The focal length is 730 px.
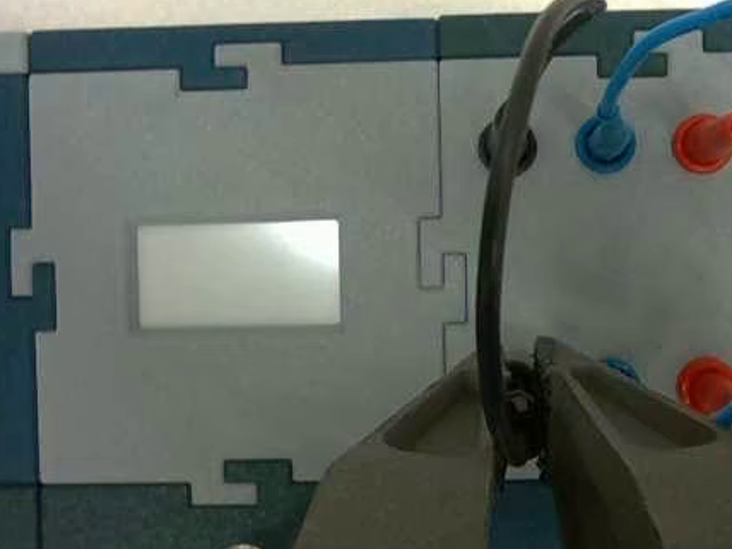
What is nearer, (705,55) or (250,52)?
(705,55)

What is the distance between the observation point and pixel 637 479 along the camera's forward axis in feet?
0.257

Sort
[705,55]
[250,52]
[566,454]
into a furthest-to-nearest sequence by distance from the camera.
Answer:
[250,52], [705,55], [566,454]

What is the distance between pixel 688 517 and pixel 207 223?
5.39 inches

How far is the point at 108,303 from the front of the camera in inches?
7.41

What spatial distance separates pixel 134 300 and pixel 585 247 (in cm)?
10.9

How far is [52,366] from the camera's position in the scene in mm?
192

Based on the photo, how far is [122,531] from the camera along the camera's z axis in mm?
191

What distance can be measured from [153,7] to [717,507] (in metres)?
0.261

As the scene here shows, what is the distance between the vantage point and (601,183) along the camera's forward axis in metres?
0.164

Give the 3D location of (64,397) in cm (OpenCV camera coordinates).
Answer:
(-7.2, 3.0, 19.2)

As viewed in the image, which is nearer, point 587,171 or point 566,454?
point 566,454

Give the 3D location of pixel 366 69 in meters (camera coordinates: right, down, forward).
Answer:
(0.001, -0.049, 0.173)

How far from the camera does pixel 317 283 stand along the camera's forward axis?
179 mm

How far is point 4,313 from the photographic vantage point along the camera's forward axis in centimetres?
19.3

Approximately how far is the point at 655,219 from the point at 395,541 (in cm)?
11.7

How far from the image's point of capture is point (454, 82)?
16.9 centimetres
